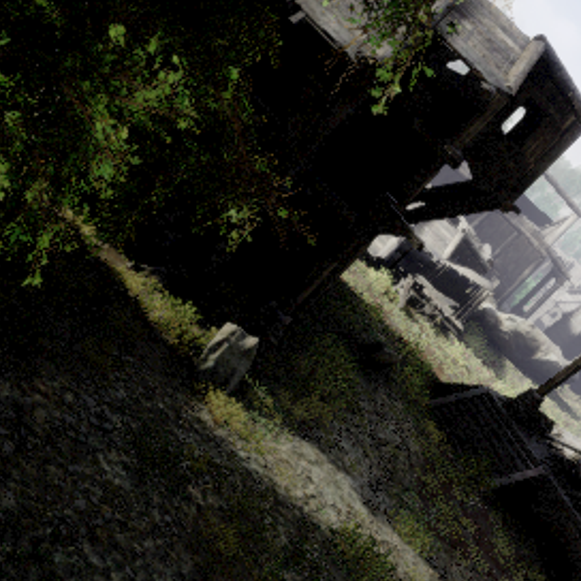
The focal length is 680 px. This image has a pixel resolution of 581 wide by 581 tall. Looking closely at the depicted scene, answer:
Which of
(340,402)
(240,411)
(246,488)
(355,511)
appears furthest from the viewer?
(340,402)

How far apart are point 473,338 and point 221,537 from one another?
2953cm

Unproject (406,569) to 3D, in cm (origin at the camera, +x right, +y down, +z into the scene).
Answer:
(257, 631, 1499)

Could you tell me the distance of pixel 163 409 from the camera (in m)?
12.3

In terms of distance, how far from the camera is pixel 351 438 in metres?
18.3

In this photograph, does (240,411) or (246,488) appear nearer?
(246,488)

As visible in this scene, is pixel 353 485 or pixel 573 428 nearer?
pixel 353 485

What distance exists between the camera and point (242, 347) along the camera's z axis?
48.8ft

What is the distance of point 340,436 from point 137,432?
7920mm

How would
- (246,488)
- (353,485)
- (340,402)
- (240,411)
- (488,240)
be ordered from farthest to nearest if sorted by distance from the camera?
(488,240) → (340,402) → (353,485) → (240,411) → (246,488)

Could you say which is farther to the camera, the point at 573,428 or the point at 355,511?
the point at 573,428

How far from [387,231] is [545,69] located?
7084 mm

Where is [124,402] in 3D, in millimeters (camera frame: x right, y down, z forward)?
(-2922, 2016, 11566)

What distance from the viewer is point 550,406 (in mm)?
40401

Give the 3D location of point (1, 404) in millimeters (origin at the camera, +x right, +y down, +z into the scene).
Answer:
(-4131, 1655, 9187)

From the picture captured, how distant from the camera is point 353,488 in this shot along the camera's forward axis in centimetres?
1588

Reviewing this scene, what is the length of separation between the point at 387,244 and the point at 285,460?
21383 millimetres

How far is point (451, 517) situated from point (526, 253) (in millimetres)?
33240

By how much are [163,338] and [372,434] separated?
25.4ft

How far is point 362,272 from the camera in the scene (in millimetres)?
31891

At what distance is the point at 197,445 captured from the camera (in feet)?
40.0

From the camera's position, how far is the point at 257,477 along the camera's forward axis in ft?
42.1

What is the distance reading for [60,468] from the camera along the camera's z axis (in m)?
9.09
